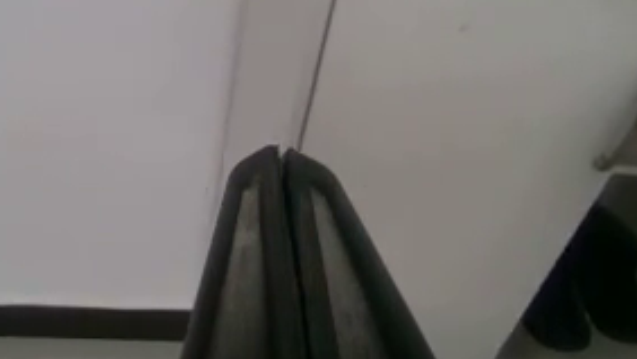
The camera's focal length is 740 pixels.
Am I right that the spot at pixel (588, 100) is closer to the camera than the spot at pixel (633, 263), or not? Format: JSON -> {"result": true}
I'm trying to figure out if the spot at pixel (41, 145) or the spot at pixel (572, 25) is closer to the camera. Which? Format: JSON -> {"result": "spot at pixel (572, 25)"}
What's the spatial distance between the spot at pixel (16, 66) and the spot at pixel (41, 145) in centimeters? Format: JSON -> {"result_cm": 10.4}
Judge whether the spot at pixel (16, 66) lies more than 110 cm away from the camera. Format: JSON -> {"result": false}
